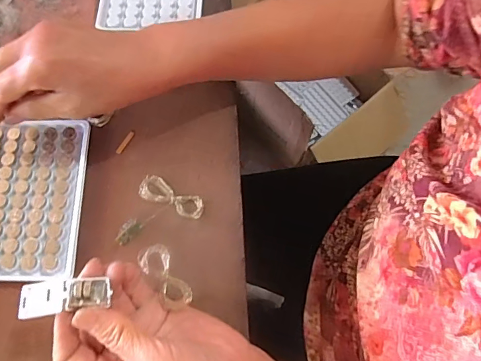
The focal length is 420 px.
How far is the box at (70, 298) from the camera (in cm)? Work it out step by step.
Edges: (18, 304), (112, 290)
Actual size ≈ 5.7 cm
Apparent size = √((112 − 18)² + (304 − 290)²) = 95 px
Depth = focal length × actual size / apparent size = 420 × 5.7 / 95 = 25.2 cm
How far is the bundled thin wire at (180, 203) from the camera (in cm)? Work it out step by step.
Edges: (140, 183), (203, 212)
Actual size ≈ 5.4 cm
Apparent size = √((203 − 140)² + (212 − 183)²) = 69 px
Depth = focal length × actual size / apparent size = 420 × 5.4 / 69 = 32.9 cm
